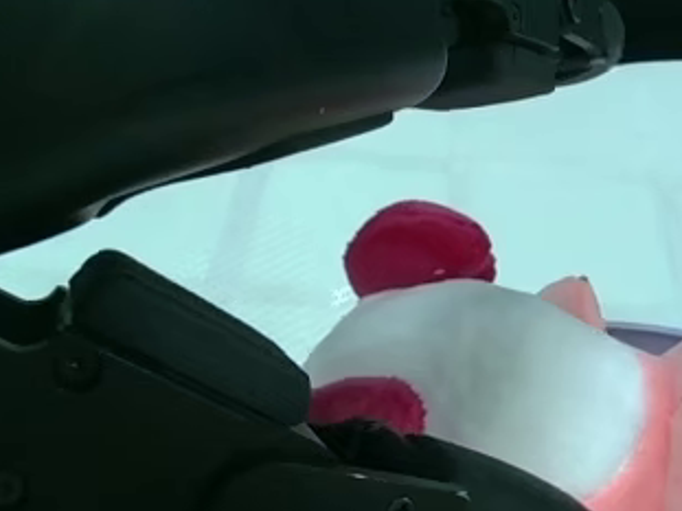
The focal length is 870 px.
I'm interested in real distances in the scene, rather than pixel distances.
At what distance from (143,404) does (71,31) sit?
0.036m

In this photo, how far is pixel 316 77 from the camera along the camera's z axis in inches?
3.08

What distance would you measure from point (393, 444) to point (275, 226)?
0.885 feet

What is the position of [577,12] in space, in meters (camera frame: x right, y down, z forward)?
(0.041, -0.042, 0.147)

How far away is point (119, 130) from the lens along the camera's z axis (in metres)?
0.067

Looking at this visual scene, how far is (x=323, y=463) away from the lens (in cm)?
9.5

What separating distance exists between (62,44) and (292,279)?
282 millimetres

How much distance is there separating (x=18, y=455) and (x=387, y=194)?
31.2cm

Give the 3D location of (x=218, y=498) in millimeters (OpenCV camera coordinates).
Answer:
(-12, 25, 89)

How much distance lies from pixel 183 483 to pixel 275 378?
1.5 centimetres

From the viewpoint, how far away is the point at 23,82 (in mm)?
62

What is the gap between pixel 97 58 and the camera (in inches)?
2.55

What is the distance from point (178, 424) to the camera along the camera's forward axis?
0.284 ft

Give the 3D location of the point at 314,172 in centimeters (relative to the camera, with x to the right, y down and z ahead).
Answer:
(-1.1, -3.7, 39.8)

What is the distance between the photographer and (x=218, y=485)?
89 mm

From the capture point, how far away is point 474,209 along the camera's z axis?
14.68 inches

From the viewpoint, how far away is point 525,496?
0.107 m
